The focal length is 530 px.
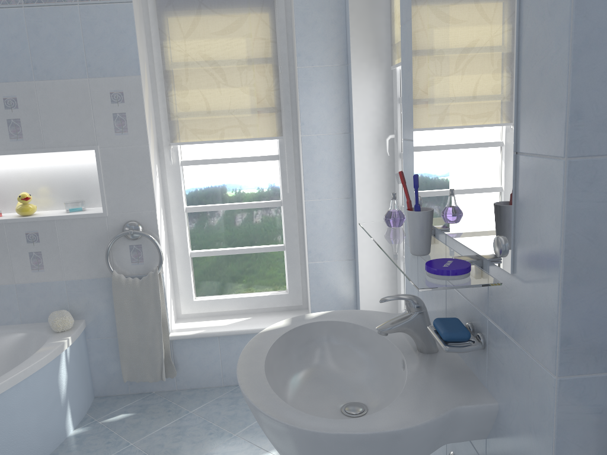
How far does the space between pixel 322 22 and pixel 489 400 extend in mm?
2045

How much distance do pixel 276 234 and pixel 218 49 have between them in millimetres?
1028

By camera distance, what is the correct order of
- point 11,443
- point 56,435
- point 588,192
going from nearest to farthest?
point 588,192 → point 11,443 → point 56,435

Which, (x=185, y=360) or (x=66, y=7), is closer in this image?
(x=66, y=7)

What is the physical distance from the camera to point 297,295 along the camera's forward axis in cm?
302

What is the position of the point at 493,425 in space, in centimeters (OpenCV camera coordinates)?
(38, 40, 106)

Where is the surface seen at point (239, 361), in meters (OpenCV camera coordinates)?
(-0.16, 0.32, 1.27)

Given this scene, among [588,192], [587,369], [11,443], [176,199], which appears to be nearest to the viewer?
[588,192]

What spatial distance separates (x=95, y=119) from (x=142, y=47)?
1.42 feet

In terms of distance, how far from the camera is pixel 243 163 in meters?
2.87

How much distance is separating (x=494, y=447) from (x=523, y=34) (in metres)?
0.79

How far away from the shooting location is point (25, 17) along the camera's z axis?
8.10 feet

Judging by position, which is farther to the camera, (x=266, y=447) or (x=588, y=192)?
(x=266, y=447)

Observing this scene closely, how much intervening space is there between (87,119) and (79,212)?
1.58 feet

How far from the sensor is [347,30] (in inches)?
100

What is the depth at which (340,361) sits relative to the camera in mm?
1475

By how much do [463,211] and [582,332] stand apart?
1.32ft

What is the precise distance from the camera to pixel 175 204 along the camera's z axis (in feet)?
9.42

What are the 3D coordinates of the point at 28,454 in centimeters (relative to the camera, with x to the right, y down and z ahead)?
(-117, 97, 225)

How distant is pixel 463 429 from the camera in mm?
1065

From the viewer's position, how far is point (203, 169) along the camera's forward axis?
2860 millimetres

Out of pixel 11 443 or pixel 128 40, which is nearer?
pixel 11 443

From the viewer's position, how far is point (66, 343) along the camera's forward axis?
8.19 ft
